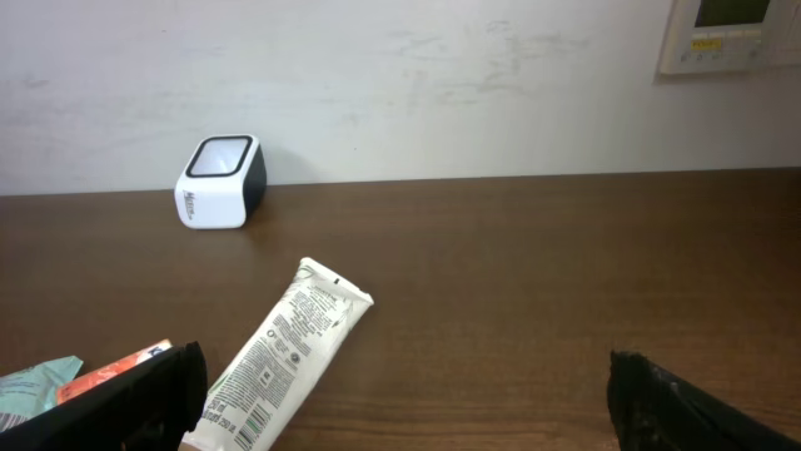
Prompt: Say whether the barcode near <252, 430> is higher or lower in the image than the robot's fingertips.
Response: In the image, the barcode near <252, 430> appears lower than the robot's fingertips.

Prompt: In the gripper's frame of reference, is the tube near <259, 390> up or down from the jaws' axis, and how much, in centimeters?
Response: The up/down offset of the tube near <259, 390> from the tool axis, in the tool frame, is 12.9cm down.

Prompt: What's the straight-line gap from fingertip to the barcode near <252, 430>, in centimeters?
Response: That's about 18.7cm.

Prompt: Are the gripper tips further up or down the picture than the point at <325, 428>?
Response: The gripper tips are further up in the picture.

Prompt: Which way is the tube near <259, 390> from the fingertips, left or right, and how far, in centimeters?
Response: 8.7cm left to line up with the tube near <259, 390>.

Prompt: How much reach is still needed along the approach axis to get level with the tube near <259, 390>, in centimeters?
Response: Roughly 11.5cm ahead of the tips.

